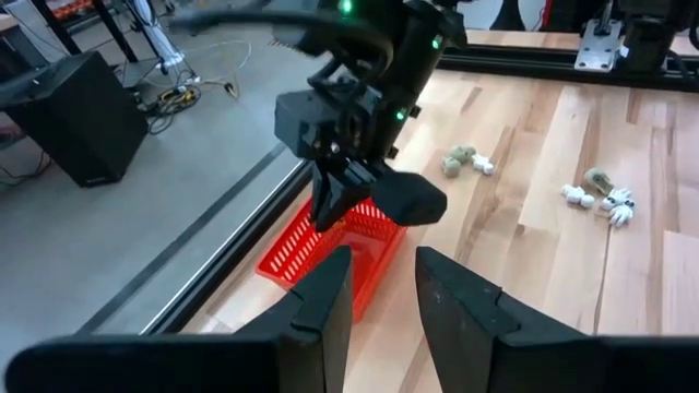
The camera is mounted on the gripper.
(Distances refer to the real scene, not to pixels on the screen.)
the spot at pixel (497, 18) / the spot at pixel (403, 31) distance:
275.7 cm
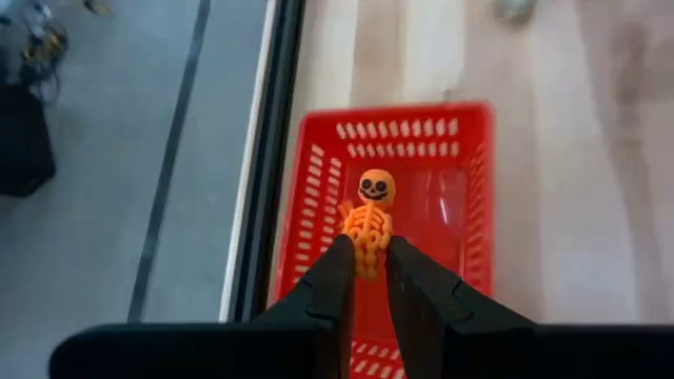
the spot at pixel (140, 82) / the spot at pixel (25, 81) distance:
99.8 cm
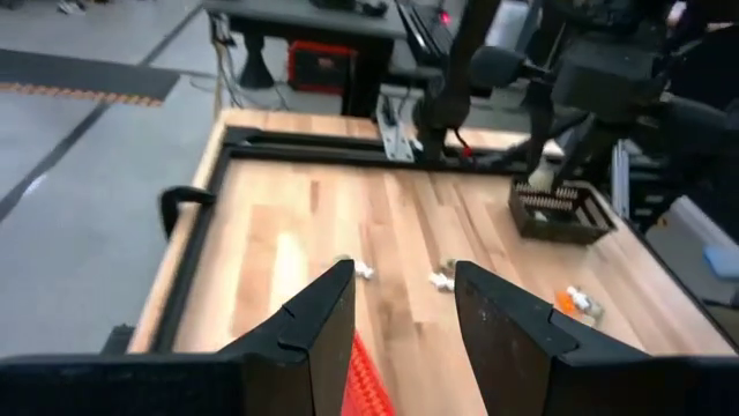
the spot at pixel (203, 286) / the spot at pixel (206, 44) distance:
322.4 cm
